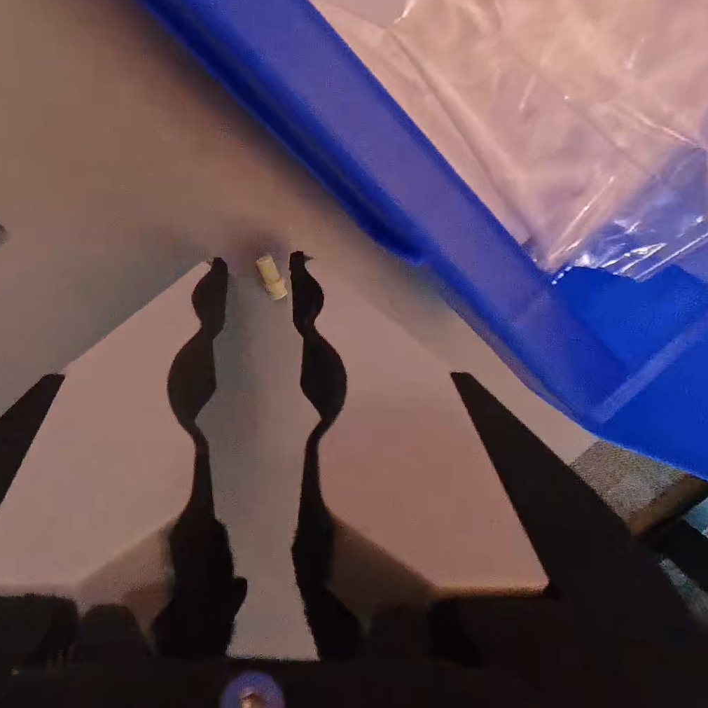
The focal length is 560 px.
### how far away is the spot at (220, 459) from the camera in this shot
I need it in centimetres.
18 cm

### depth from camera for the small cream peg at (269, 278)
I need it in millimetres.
156 mm

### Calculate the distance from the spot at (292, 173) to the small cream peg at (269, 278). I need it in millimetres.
29 mm

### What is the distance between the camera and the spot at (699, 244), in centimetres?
14 cm

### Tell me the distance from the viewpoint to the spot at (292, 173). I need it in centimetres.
15 cm

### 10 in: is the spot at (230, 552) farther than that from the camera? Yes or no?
No

